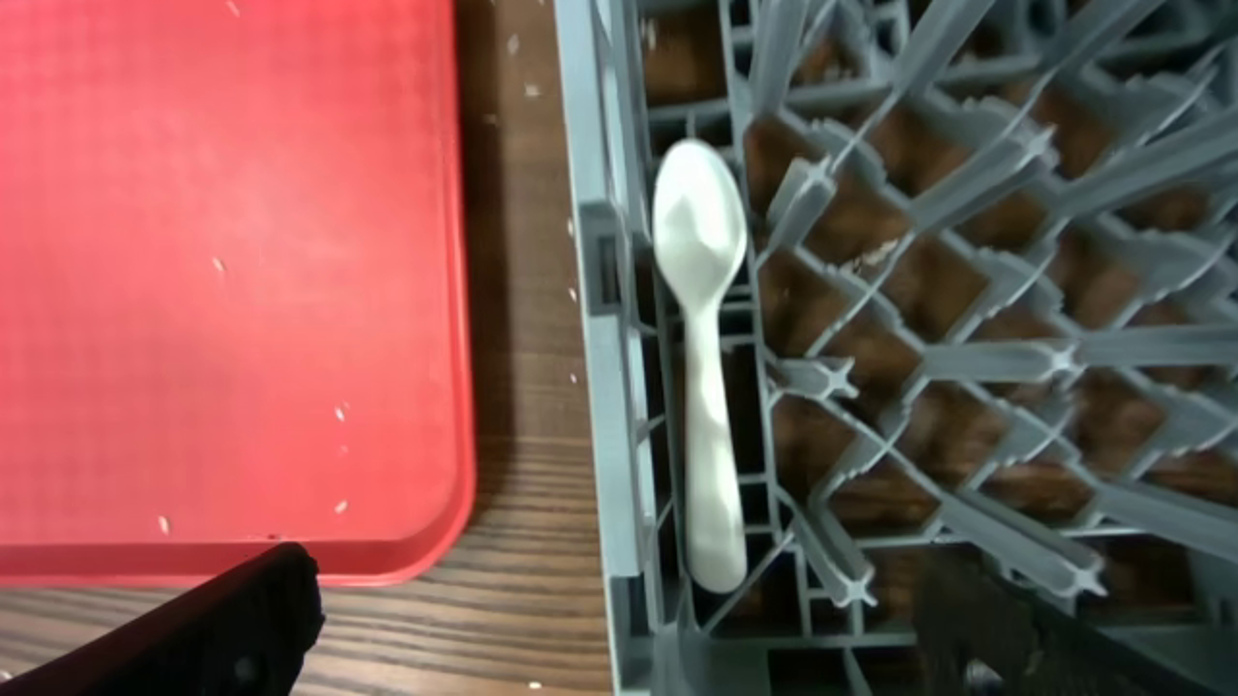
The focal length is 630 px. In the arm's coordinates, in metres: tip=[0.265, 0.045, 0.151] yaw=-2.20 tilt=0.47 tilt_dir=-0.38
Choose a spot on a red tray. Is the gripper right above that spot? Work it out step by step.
Red tray: at (238, 393)
Where the gripper would land: (645, 490)
Gap right in the picture: about -0.194 m
Gap up in the picture: about 0.018 m
Picture right, in the arm's axes = (cos(yaw), sin(yaw)) = (cos(-2.20), sin(-2.20)) = (-0.589, -0.808)
Picture up, in the arm's axes = (-sin(yaw), cos(yaw)) = (0.808, -0.589)
Move = gap right * picture right + gap up * picture up = -0.194 * (-0.589, -0.808) + 0.018 * (0.808, -0.589) = (0.129, 0.146) m
Goal = tip + move = (0.265, 0.045) + (0.129, 0.146) = (0.394, 0.191) m
Distance to move = sqrt(0.129^2 + 0.146^2) = 0.195 m
Lined up (within 0.02 m)? 0.195 >= 0.02, so no
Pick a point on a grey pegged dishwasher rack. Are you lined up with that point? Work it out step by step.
Grey pegged dishwasher rack: at (1167, 113)
Where the gripper would land: (645, 490)
Gap right in the picture: about 0.164 m
Gap up in the picture: about 0.114 m
Picture right, in the arm's axes = (cos(yaw), sin(yaw)) = (cos(-2.20), sin(-2.20)) = (-0.589, -0.808)
Picture up, in the arm's axes = (-sin(yaw), cos(yaw)) = (0.808, -0.589)
Move = gap right * picture right + gap up * picture up = 0.164 * (-0.589, -0.808) + 0.114 * (0.808, -0.589) = (-0.004, -0.200) m
Goal = tip + move = (0.265, 0.045) + (-0.004, -0.200) = (0.261, -0.155) m
Distance to move = sqrt((-0.004)^2 + (-0.200)^2) = 0.200 m
Lined up (within 0.02 m)? 0.200 >= 0.02, so no
